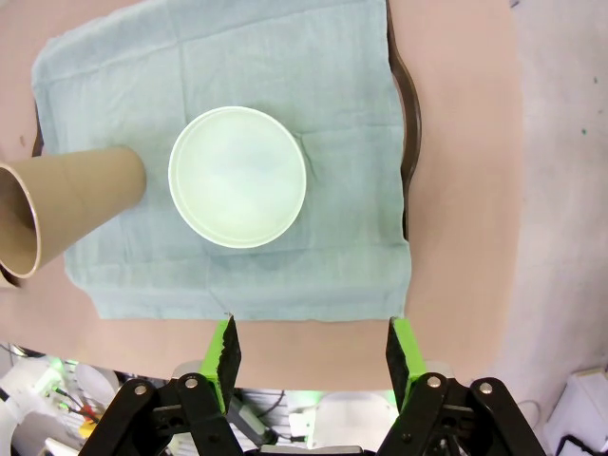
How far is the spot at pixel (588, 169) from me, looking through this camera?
883 millimeters

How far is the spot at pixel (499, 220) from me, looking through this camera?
282 millimeters

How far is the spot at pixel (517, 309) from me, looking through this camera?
1152 millimeters

